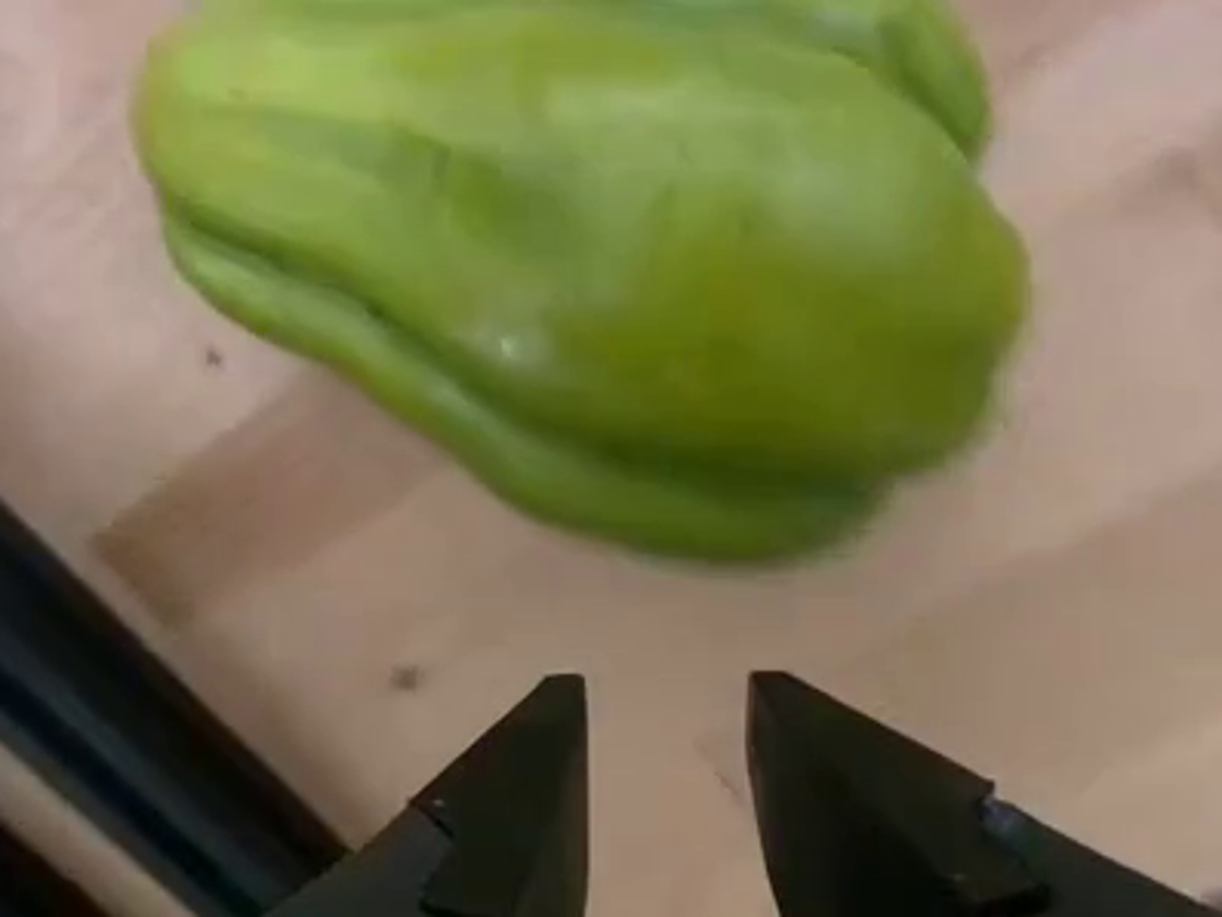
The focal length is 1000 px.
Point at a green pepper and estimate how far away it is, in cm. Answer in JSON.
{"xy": [598, 207], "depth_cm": 10.1}
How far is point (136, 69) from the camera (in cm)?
13.9
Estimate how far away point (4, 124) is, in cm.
14.4
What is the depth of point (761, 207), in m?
0.101
